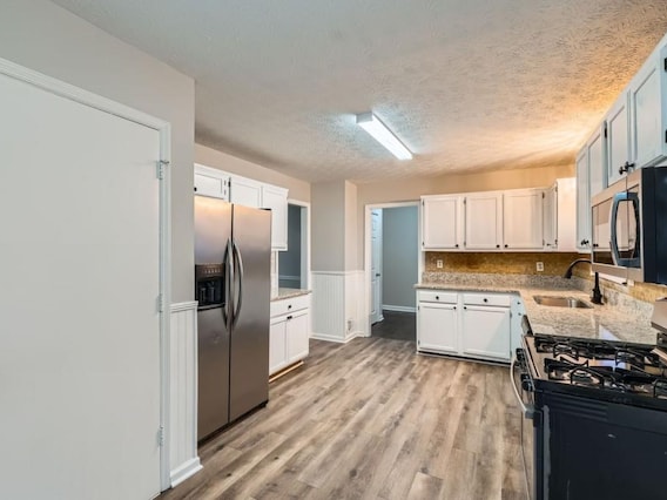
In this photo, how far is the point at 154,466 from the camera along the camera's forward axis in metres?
1.85

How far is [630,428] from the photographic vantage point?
1.13 metres

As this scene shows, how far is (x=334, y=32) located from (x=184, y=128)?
1.03 meters

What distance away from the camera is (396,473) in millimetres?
2129

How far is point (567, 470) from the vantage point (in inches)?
47.0

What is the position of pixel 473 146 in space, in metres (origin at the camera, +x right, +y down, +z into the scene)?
(1.39, -1.04, 3.51)

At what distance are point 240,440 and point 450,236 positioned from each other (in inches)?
137

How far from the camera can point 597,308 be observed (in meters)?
2.96

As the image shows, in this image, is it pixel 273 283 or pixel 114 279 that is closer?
pixel 114 279

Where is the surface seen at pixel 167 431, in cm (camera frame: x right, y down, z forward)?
(-95, 104, 192)

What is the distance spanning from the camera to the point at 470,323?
4.25 meters

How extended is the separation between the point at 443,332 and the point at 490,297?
72 centimetres

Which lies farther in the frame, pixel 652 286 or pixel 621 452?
pixel 652 286

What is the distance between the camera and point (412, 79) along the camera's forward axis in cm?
218

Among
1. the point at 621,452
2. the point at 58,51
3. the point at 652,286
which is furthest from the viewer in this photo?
the point at 652,286

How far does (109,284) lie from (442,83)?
226 centimetres

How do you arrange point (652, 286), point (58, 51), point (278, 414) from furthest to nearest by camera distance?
1. point (278, 414)
2. point (652, 286)
3. point (58, 51)

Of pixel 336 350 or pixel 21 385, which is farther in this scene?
pixel 336 350

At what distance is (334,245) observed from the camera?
206 inches

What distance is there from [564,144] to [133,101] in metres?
3.74

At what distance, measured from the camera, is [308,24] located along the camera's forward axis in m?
1.63

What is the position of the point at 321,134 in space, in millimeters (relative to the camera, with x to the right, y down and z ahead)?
(-118, -1061, 3152)

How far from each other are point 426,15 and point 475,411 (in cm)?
290
